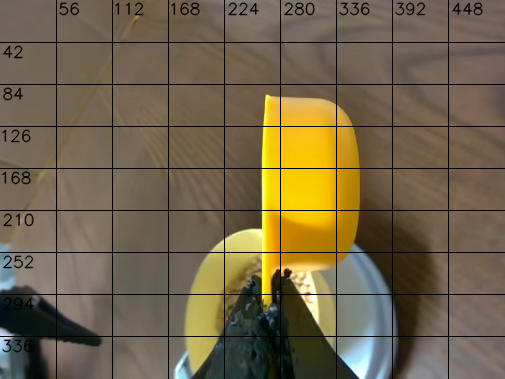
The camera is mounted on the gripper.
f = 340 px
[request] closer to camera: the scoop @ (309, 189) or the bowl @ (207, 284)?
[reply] the scoop
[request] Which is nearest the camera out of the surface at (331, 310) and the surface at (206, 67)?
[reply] the surface at (331, 310)
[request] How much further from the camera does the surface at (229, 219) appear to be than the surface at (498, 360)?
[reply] 18.8 centimeters
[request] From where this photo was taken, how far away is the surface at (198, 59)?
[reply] 55.9 centimeters
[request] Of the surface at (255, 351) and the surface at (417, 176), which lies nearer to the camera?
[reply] the surface at (255, 351)
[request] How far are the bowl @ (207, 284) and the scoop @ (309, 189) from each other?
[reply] 20.5 centimeters
